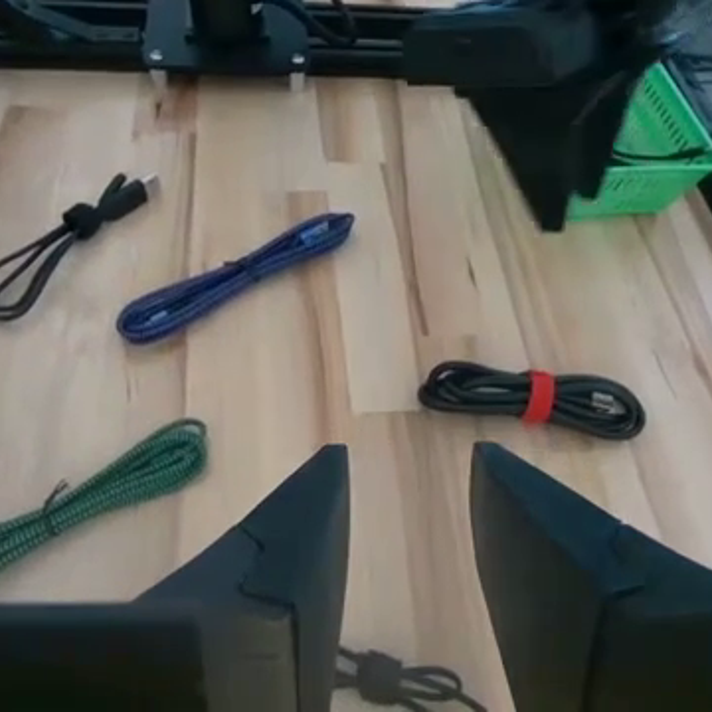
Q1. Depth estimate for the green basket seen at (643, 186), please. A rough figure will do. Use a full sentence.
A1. From the look of it, the green basket seen at (643, 186) is 443 mm from the camera.

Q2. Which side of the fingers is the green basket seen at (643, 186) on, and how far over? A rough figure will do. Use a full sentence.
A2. The arm's lateral step to align the jaws with the green basket seen at (643, 186) is 188 mm to the right.

